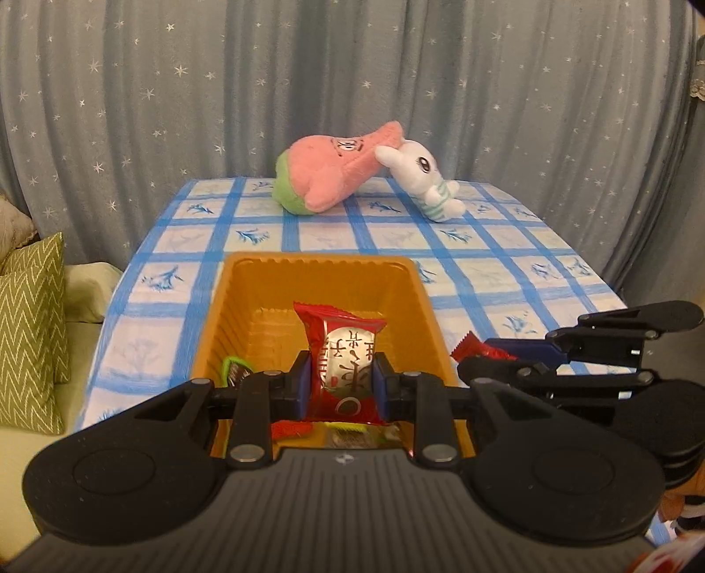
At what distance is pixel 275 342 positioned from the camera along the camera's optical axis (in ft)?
1.151

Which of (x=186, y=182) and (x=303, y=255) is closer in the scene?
(x=303, y=255)

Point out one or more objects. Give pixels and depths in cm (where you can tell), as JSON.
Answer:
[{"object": "white plush rabbit", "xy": [423, 179], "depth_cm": 52.5}, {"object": "green-edged dark bar", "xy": [234, 373]}, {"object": "orange plastic tray", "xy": [317, 269], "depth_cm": 37.1}, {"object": "pink plush toy", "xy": [335, 170], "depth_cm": 51.5}, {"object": "white round label", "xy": [342, 362], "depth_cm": 14.3}]

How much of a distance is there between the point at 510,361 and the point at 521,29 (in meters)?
0.917

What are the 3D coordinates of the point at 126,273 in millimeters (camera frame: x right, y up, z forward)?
(-319, 9, 408)

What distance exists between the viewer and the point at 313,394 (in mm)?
138

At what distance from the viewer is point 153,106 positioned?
597mm

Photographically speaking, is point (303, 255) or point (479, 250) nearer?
point (303, 255)

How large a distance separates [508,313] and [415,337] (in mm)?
183

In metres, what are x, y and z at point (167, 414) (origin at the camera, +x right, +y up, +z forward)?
(-0.050, -0.038, 0.077)

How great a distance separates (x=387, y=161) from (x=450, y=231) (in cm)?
17.4

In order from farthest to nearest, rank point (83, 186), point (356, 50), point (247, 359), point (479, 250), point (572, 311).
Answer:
point (83, 186) → point (356, 50) → point (479, 250) → point (572, 311) → point (247, 359)

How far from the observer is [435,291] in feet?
1.433

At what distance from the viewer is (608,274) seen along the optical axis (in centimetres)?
117.1

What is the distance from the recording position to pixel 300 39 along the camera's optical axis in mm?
594

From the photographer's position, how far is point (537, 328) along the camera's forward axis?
0.394 m

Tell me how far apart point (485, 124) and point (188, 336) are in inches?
34.07

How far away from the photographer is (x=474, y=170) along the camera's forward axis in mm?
859
